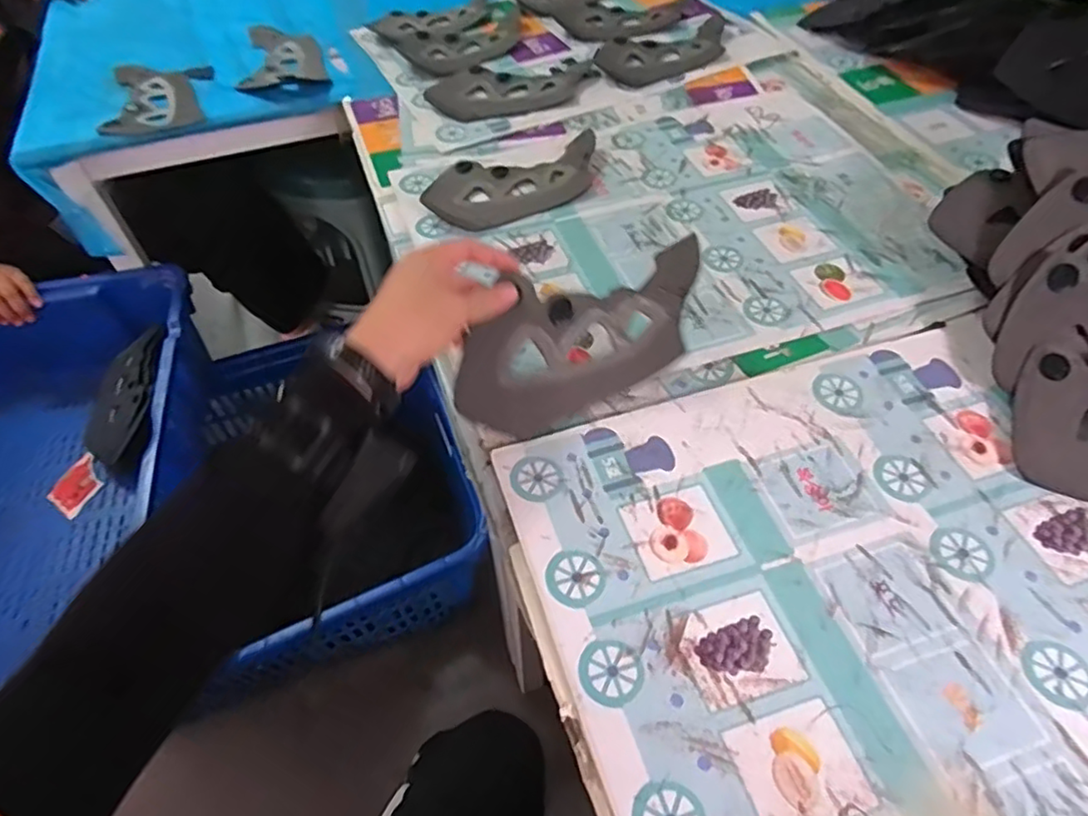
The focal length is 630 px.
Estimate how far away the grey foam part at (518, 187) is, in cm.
69.2
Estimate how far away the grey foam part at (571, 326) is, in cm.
50.3
